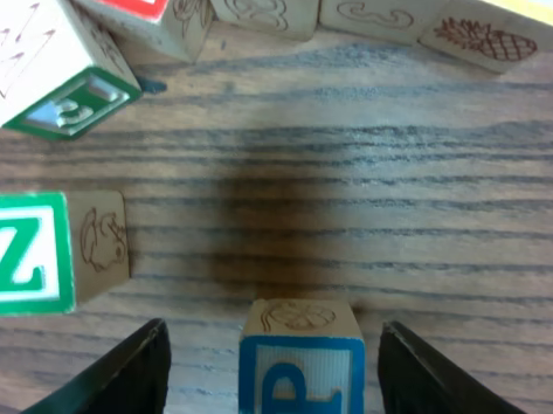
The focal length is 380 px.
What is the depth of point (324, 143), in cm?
11.6
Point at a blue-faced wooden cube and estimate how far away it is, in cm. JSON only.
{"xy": [303, 343], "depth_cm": 8.7}
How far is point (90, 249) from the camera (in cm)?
10.0
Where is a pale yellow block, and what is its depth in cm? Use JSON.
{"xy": [492, 28], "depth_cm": 9.1}
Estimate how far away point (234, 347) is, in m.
0.12
